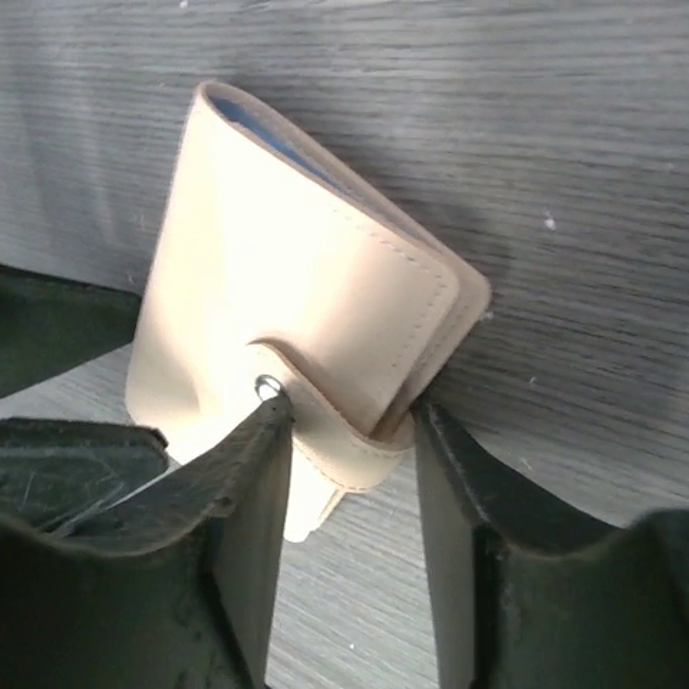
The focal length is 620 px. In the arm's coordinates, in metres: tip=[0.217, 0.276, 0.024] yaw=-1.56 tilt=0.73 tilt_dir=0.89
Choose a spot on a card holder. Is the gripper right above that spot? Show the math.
Card holder: pixel (309, 293)
Spot straight below the gripper: (352, 416)
Error right in the image ≈ -0.007 m
Error up in the image ≈ 0.032 m
Image right, in the arm's axes = (cos(yaw), sin(yaw)) = (cos(-1.56), sin(-1.56)) = (0.011, -1.000)
Image up, in the arm's axes = (-sin(yaw), cos(yaw)) = (1.000, 0.011)
Move = error right × image right + error up × image up = -0.007 × (0.011, -1.000) + 0.032 × (1.000, 0.011) = (0.032, 0.007) m
Goal = tip + move = (0.217, 0.276) + (0.032, 0.007) = (0.249, 0.283) m
Length of the move = √(0.032² + 0.007²) = 0.033 m
Lined up (within 0.02 m)? 0.033 ≥ 0.02, so no
